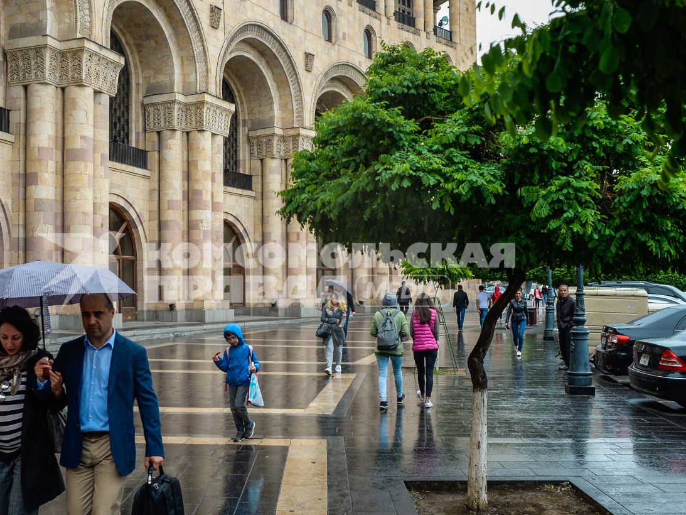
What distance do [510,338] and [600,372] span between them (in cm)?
1236

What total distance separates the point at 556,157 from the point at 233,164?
3161 cm

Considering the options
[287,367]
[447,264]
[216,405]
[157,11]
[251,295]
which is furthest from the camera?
[251,295]

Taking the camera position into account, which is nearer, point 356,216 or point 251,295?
point 356,216

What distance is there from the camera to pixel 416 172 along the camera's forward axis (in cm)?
600

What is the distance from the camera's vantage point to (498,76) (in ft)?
10.6

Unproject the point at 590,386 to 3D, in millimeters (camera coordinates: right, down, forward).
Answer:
(4104, 2157, 12710)

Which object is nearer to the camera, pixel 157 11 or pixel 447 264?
pixel 447 264

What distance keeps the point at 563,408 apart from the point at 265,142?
2739 cm

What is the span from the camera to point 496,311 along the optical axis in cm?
672

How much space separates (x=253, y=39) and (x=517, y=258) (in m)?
29.3

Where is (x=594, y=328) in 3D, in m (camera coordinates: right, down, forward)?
(7.15, 2.04, 21.92)

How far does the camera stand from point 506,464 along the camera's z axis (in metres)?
7.47

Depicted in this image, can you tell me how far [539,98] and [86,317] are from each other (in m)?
2.70

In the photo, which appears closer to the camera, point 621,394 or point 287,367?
point 621,394

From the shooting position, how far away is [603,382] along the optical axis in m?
14.6

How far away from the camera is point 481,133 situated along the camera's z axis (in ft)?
21.4

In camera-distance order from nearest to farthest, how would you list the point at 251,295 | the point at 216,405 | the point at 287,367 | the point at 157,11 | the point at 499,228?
the point at 499,228, the point at 216,405, the point at 287,367, the point at 157,11, the point at 251,295

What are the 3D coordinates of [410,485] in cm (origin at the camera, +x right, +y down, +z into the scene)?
(60, 207, 674)

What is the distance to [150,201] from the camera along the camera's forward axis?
29468 millimetres

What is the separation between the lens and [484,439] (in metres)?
6.07

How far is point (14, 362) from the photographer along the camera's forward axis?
4.05m

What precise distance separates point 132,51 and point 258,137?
349 inches
